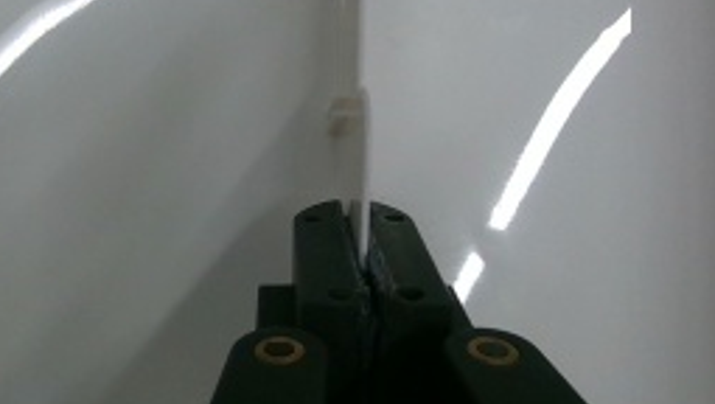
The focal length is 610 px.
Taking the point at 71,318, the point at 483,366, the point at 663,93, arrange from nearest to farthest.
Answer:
the point at 483,366 < the point at 71,318 < the point at 663,93

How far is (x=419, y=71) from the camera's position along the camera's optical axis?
0.590 ft

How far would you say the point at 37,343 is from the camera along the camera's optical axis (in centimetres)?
15.5

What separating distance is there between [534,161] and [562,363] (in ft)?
0.191

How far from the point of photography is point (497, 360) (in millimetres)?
75

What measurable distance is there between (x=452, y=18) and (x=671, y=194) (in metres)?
0.083

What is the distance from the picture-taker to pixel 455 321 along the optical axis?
3.41 inches

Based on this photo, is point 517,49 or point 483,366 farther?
point 517,49

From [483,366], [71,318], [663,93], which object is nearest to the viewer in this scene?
[483,366]

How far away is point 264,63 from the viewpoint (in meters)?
0.172

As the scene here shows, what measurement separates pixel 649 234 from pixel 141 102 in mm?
152

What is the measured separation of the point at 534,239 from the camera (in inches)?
7.14

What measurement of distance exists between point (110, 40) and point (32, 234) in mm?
58

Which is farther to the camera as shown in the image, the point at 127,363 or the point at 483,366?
the point at 127,363

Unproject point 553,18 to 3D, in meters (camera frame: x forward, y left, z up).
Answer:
(0.189, -0.058, 0.055)

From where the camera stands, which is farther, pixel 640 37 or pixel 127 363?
pixel 640 37

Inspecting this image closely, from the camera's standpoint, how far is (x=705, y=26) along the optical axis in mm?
197

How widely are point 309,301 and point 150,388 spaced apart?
0.098 m

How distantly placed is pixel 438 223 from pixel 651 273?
65mm

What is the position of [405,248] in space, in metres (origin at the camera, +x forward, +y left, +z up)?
(0.102, -0.008, -0.008)

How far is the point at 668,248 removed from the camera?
0.188 meters

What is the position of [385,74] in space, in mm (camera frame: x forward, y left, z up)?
(178, -8, 37)

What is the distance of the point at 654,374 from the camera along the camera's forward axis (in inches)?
7.23
